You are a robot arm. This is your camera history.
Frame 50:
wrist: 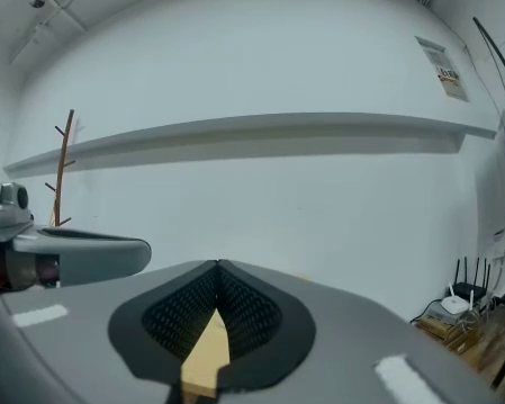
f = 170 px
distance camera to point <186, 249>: 84.1 cm
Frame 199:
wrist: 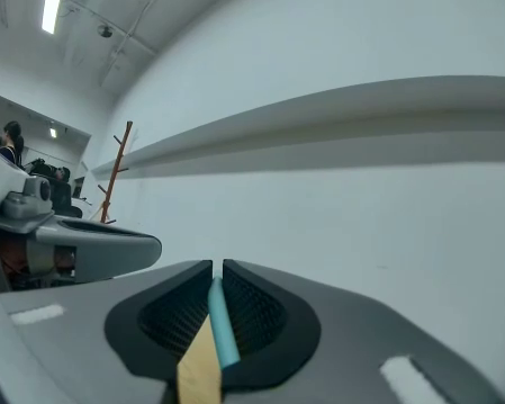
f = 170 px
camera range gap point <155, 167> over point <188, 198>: 25.1 cm
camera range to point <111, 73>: 181.5 cm
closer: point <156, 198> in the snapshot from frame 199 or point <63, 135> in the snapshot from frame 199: point <156, 198> in the snapshot from frame 199
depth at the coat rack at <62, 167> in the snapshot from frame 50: 65.6 cm
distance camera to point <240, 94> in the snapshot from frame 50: 70.2 cm
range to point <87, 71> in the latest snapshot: 167.9 cm
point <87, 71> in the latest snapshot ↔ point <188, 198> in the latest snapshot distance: 372.1 cm
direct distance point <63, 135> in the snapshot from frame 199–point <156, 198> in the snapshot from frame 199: 609.7 cm
